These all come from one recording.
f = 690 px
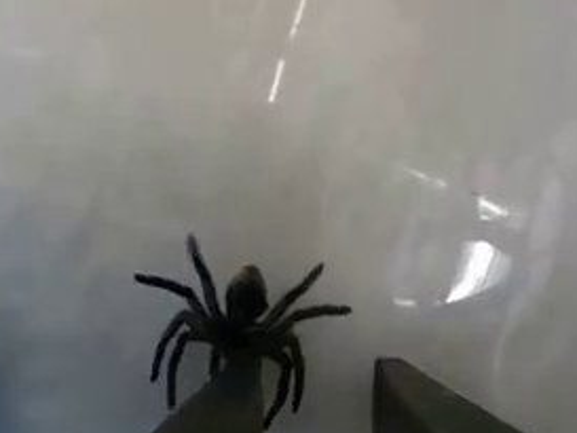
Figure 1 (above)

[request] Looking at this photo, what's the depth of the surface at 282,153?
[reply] Approx. 4 inches.
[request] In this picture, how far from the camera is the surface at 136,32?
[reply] Approx. 4 inches.
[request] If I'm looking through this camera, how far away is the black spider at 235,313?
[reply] Approx. 4 inches.
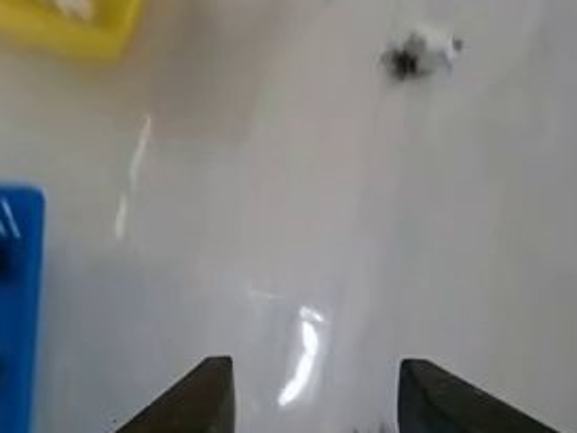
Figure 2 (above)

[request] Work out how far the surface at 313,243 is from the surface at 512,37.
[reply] Approx. 8 inches.
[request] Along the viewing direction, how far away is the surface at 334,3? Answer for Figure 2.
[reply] Approx. 18 inches.
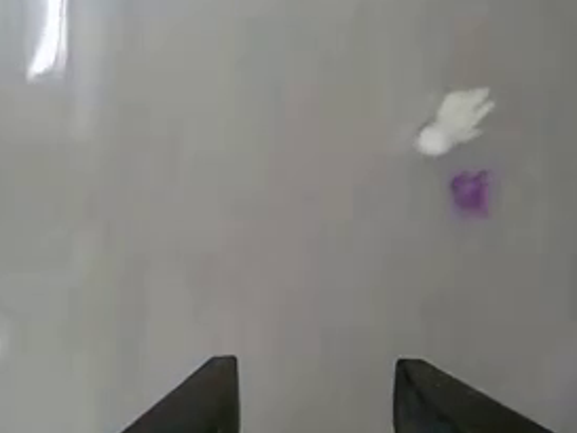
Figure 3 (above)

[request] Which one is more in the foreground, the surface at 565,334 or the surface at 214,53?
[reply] The surface at 214,53.
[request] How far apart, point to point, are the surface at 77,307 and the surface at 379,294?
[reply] Approx. 5 inches.
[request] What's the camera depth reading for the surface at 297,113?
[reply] Approx. 10 inches.
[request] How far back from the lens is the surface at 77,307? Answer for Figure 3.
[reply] Approx. 9 inches.
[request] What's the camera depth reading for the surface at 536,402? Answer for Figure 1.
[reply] Approx. 4 inches.
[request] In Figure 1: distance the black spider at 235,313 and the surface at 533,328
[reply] Approx. 2 inches.
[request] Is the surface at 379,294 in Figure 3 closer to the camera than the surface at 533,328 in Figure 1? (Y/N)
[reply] N.
